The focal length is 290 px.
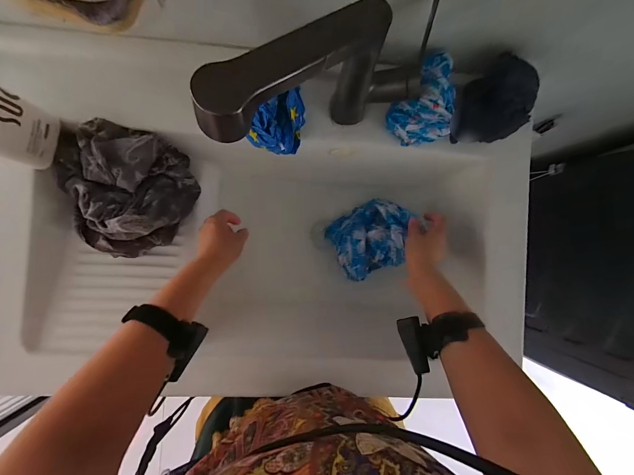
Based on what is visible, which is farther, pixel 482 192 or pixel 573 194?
pixel 573 194

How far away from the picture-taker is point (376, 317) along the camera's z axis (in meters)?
0.618

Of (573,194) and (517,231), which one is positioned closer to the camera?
(517,231)

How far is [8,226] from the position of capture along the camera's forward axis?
40.0 cm

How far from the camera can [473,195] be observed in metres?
0.493

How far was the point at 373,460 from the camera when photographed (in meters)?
0.223

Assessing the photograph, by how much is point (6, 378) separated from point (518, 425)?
60.7cm

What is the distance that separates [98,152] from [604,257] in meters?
1.002

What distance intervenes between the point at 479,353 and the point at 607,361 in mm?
564

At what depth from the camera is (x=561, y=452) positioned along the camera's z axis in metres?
0.232

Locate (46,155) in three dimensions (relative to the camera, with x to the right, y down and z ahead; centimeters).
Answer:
(-36.9, -11.2, 39.6)

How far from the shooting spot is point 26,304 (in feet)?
1.316

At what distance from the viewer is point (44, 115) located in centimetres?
38.0

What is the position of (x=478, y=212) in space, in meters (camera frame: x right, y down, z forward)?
(0.272, -0.043, 0.488)

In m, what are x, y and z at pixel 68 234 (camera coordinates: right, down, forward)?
(-0.388, -0.005, 0.453)

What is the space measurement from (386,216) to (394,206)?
0.025 metres

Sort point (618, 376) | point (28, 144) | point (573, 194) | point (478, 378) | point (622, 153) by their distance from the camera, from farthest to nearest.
point (573, 194), point (622, 153), point (618, 376), point (28, 144), point (478, 378)

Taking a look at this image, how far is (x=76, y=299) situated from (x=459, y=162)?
67.0 centimetres

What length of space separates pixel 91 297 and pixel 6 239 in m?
0.134

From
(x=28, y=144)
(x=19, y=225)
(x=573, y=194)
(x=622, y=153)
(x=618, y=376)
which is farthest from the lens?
(x=573, y=194)

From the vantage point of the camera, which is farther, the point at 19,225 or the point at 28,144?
the point at 19,225

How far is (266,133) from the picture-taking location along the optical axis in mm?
373

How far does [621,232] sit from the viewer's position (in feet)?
2.082
